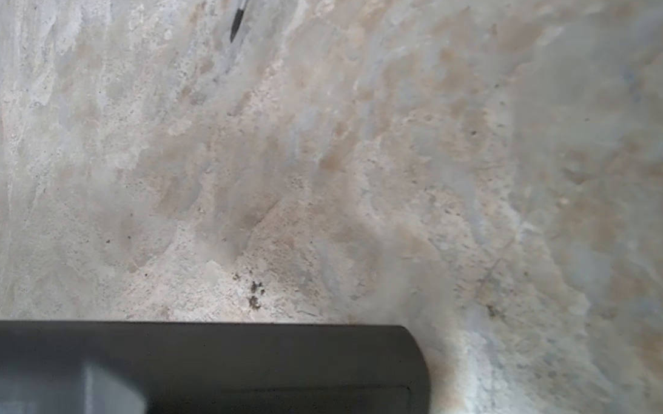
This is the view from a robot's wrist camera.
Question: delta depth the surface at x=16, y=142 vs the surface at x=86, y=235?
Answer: 0.057m

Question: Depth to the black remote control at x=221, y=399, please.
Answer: 0.096m

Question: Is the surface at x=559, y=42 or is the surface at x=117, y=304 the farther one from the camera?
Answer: the surface at x=117, y=304

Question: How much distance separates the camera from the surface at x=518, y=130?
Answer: 0.119m

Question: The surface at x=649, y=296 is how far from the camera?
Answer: 0.105m

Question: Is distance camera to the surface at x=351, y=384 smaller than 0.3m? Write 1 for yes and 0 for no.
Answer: 1

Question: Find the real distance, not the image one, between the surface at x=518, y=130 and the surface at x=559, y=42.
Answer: 0.022m

